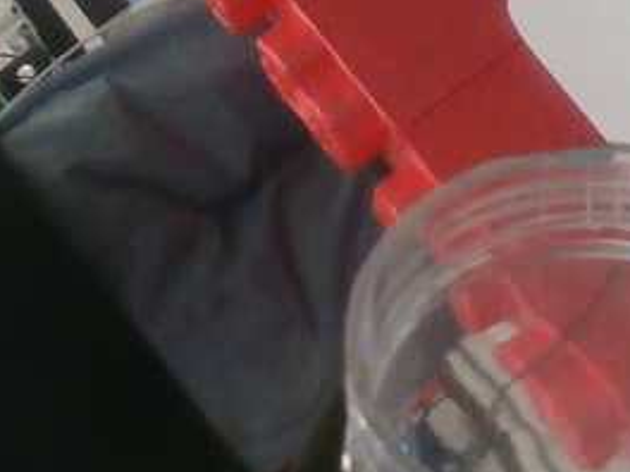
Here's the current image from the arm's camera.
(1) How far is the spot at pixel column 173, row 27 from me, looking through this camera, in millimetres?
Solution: 1234 millimeters
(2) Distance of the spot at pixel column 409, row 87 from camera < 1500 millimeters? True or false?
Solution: true
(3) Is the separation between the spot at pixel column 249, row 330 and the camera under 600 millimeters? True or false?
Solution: false
